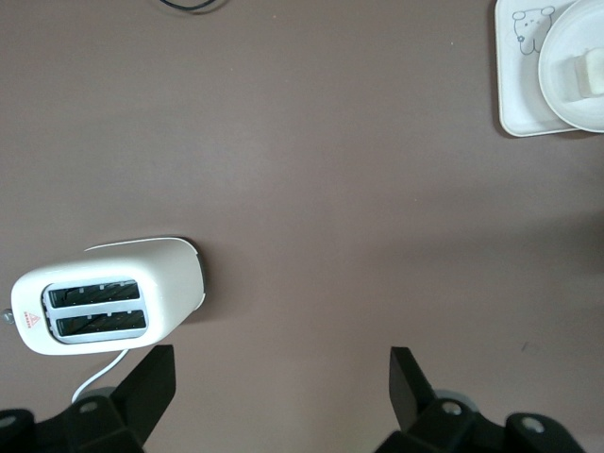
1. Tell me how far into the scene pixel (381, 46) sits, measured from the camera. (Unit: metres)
0.568
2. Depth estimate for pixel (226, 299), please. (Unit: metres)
0.642
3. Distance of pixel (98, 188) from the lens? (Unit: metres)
0.628
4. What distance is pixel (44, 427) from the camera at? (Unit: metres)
0.103
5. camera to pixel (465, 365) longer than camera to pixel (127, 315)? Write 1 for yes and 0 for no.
1
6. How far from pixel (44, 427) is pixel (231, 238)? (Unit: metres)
0.527
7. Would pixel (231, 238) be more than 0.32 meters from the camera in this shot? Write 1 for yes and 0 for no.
1
